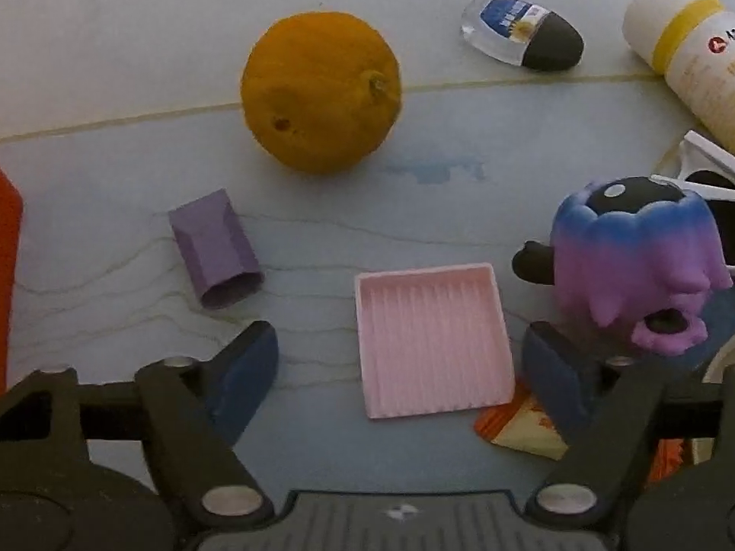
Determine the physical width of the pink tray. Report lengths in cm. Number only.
4.4
